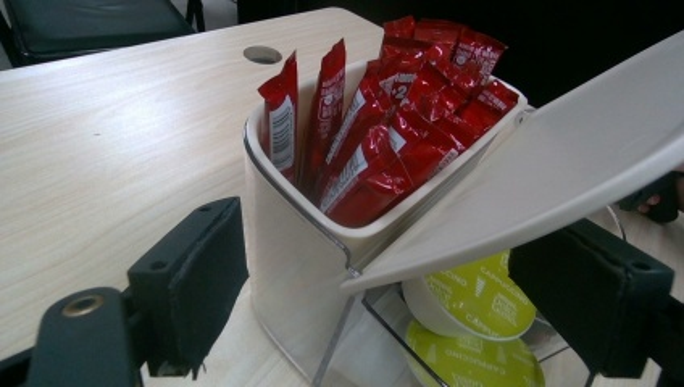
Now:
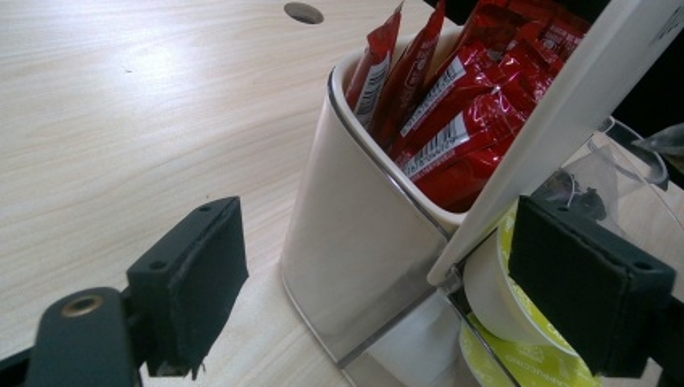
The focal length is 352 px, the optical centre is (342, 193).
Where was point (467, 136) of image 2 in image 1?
[365, 163]
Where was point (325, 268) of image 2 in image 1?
[280, 293]
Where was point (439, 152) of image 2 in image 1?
[348, 179]
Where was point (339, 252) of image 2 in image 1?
[286, 277]
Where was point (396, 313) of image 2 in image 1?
[338, 326]
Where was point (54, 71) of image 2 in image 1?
[26, 145]
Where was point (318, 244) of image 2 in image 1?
[270, 272]
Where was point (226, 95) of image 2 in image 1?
[192, 143]
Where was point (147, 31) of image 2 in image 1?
[113, 94]
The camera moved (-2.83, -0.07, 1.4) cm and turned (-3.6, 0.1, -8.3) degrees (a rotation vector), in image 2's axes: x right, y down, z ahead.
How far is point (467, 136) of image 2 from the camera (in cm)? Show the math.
In image 1: (365, 163)
Lens distortion: small
Without the rotation = (365, 163) rotated by (3.6, -0.1, 8.3) degrees = (370, 144)
Disparity in x = 370 - 467 = -97 px
Pixels from centre = 370 - 342 = 28 px
Depth = (focal length * move right - pixels from centre * move ahead) / disparity = (352 * (-2.83) - 28 * 1.4) / (-97) = (-996.16 - 39.2) / (-97) = -1035.36 / (-97) = 10.7 cm
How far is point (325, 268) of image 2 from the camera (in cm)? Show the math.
In image 1: (280, 293)
Lens distortion: small
Without the rotation = (280, 293) rotated by (3.6, -0.1, 8.3) degrees = (268, 260)
Disparity in x = 268 - 325 = -57 px
Pixels from centre = 268 - 342 = -74 px
Depth = (focal length * move right - pixels from centre * move ahead) / disparity = (352 * (-2.83) - (-74) * 1.4) / (-57) = (-996.16 - (-103.6)) / (-57) = -892.56 / (-57) = 15.7 cm
